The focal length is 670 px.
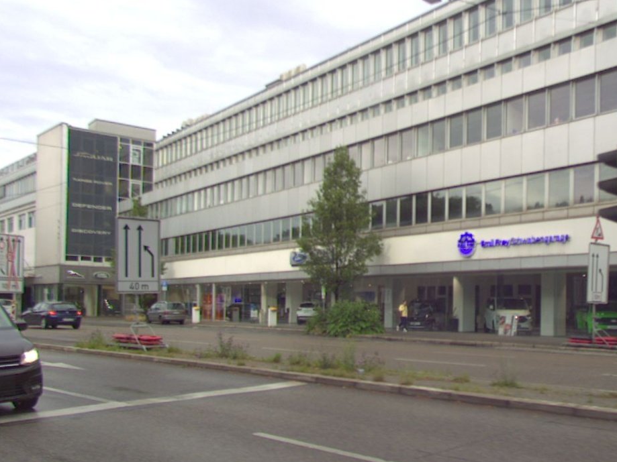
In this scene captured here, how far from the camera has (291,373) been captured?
40.4ft

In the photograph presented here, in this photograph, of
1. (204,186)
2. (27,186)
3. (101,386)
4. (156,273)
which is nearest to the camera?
(101,386)

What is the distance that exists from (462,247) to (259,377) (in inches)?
807

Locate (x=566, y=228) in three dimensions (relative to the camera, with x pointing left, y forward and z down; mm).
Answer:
(-10545, 26250, -156)

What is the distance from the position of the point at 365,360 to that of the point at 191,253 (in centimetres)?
4714

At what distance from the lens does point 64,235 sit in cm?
7250

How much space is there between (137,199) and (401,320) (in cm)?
4258

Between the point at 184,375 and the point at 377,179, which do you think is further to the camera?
the point at 377,179

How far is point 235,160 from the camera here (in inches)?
2440

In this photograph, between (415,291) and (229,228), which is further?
(229,228)

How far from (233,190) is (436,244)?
24102mm

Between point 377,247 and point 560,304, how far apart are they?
10069mm

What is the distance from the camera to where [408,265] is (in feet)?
114

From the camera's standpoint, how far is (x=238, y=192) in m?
52.3

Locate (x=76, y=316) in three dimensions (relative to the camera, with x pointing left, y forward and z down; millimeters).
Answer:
(11625, 36404, 4326)

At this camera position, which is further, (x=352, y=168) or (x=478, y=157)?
(x=352, y=168)

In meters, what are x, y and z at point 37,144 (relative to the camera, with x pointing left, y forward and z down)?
(28.76, 79.48, -8.81)

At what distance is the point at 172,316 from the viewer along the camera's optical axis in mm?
52968

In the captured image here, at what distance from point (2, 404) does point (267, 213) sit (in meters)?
38.2

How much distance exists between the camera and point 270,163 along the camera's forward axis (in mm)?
47900

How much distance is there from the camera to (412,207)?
35057 millimetres

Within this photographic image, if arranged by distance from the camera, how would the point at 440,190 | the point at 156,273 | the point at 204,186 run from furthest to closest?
the point at 204,186 → the point at 440,190 → the point at 156,273

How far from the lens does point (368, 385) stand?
10.6 meters
